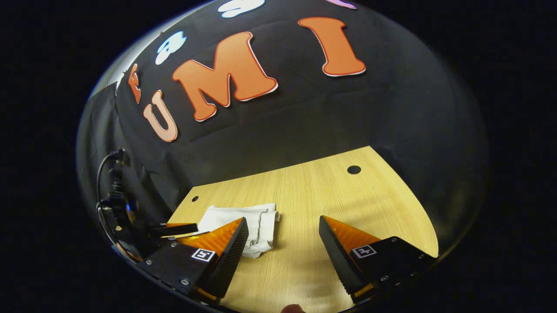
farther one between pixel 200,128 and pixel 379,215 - Pixel 200,128.
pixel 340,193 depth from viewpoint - 395 mm.
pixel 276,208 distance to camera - 442 mm.
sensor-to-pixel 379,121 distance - 446 mm.
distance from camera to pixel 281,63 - 341 mm.
